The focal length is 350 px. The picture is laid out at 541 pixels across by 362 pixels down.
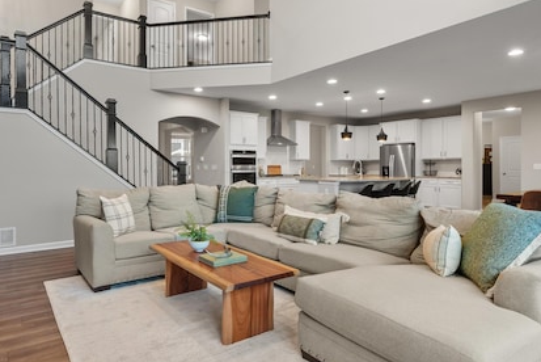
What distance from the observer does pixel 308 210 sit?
3739 mm

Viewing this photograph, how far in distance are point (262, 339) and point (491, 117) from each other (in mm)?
10151

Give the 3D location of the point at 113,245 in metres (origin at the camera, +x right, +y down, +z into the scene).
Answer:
(-1.50, 0.61, 3.19)

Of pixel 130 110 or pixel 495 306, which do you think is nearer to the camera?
pixel 495 306

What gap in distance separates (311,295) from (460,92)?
22.5ft

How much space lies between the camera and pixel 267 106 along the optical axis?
872cm

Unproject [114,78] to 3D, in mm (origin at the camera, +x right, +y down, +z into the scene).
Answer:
(-2853, -1873, 6065)

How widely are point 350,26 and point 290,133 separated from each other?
4909 mm

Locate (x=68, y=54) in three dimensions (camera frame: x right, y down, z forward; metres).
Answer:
(-3.95, -2.47, 6.39)

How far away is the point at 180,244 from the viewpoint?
3251 millimetres

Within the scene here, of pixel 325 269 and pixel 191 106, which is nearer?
pixel 325 269

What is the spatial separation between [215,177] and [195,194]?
3555 millimetres

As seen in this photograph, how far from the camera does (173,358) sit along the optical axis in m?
2.11

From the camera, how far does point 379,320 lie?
1.72 meters

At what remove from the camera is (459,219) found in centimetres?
268

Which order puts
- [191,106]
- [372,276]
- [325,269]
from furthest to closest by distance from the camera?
[191,106] > [325,269] > [372,276]

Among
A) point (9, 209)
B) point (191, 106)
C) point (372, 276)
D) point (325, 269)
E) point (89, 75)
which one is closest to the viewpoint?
point (372, 276)

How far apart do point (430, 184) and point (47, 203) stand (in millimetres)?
8386

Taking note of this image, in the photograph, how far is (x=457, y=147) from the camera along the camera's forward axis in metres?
9.03

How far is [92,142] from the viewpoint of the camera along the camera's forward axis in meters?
6.06

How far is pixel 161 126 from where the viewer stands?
929cm

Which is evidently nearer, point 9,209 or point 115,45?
point 9,209

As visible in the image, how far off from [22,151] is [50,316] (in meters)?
2.86
